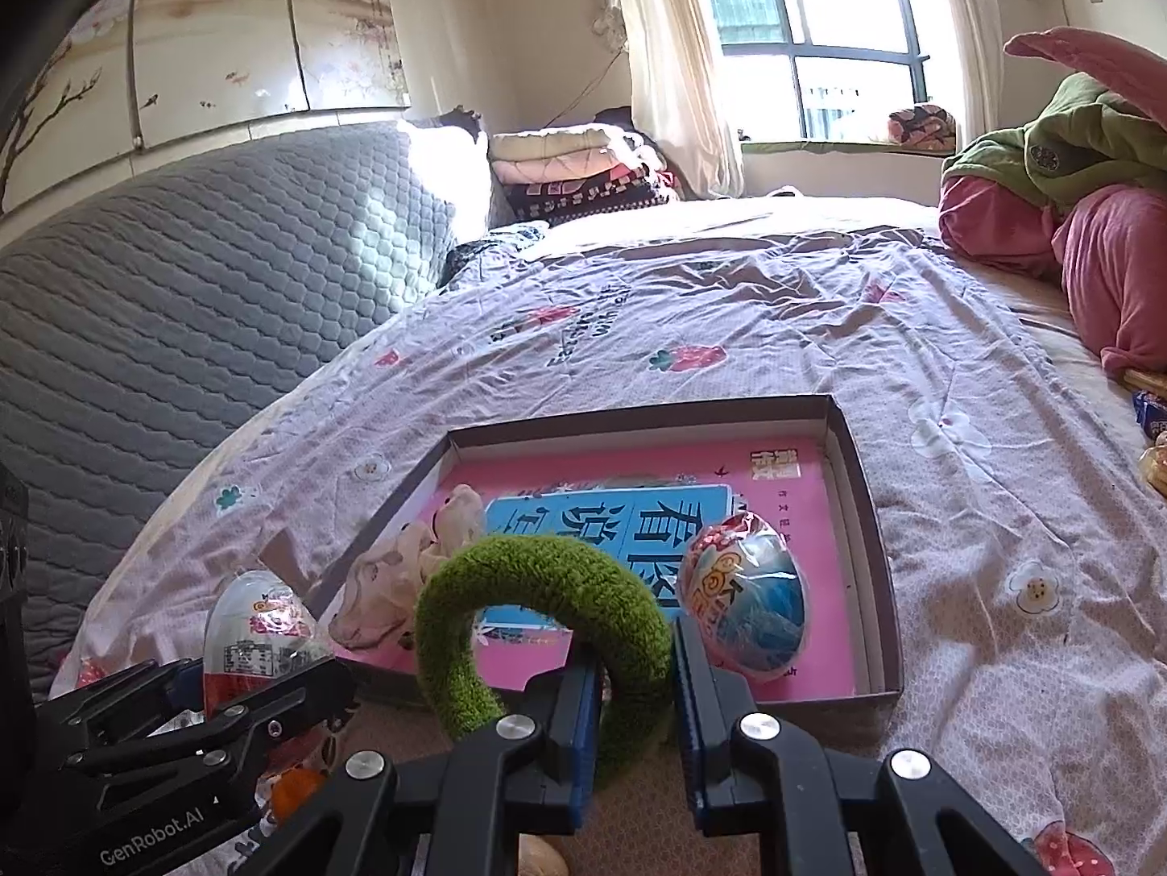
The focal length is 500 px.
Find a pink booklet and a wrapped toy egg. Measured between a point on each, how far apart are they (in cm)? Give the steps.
Pink booklet: pixel (635, 471), depth ≈ 33.4 cm
Wrapped toy egg: pixel (744, 594), depth ≈ 16.8 cm
Gap across the image ≈ 6.6 cm
Depth gap = 33.4 − 16.8 = 16.6 cm
Total distance = √(gap across the image² + depth gap²) = √(6.6² + 16.6²) = 17.9 cm
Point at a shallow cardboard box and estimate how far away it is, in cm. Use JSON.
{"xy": [873, 552], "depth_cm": 20.6}
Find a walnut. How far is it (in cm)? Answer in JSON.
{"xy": [541, 875], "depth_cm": 13.4}
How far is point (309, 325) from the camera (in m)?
0.79
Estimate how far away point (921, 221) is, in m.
0.83
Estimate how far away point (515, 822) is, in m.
0.06
